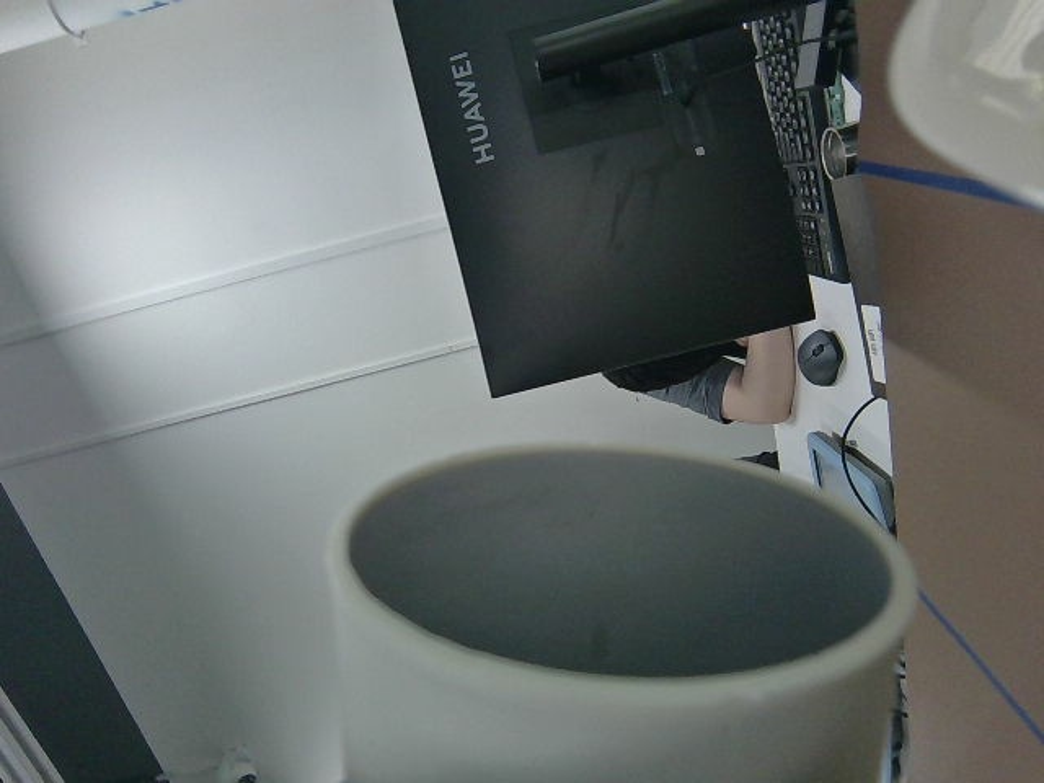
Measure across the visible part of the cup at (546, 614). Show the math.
Real span: about 8.8 cm
Endpoints: (336, 614), (911, 614)
Span in the image = 911 - 336 = 575 px
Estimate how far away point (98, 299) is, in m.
2.533
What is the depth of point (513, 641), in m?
0.153
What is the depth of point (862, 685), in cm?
9.7
